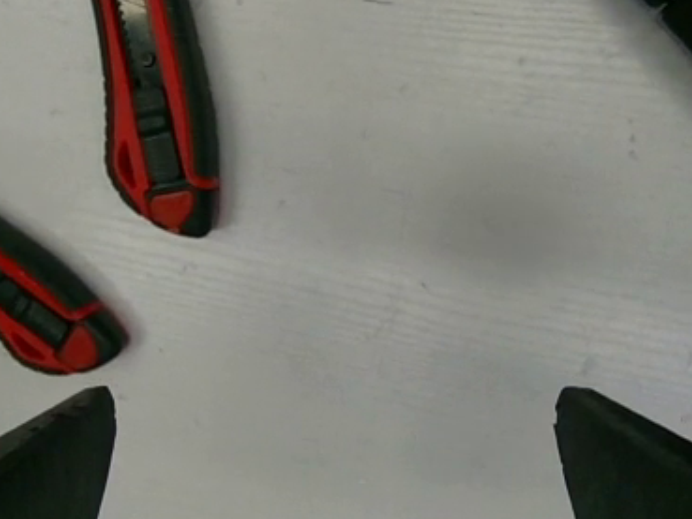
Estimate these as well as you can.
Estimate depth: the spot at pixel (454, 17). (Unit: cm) 24.6 cm
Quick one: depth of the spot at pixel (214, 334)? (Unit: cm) 28.4 cm
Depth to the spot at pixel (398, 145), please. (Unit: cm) 25.7 cm
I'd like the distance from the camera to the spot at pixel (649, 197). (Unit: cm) 24.5 cm
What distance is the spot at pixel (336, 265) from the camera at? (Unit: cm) 27.0 cm
